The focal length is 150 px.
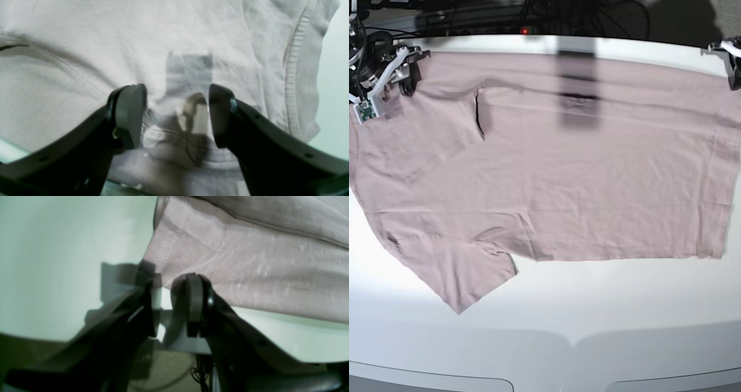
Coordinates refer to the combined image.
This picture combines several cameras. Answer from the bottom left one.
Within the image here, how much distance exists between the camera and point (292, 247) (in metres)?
0.137

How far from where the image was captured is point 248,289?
0.443 ft

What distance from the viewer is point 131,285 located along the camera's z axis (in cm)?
12.4

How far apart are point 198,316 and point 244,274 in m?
0.072

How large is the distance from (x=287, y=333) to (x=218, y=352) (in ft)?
0.391

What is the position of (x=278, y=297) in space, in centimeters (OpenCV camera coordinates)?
(9.5, 0.2, 13.9)

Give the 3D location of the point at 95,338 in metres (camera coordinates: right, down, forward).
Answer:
(-0.033, 0.017, 0.060)

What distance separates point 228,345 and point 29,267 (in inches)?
5.35

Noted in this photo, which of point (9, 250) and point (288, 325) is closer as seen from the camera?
point (9, 250)

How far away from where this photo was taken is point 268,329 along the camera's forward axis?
0.154 m

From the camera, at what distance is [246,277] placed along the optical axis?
0.133m

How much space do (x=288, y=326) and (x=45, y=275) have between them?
221 millimetres

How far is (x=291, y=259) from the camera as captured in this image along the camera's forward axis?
0.450ft

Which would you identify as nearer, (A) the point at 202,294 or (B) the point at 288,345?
(A) the point at 202,294

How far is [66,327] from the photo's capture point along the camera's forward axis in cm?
11.4

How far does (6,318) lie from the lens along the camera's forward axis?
104 millimetres
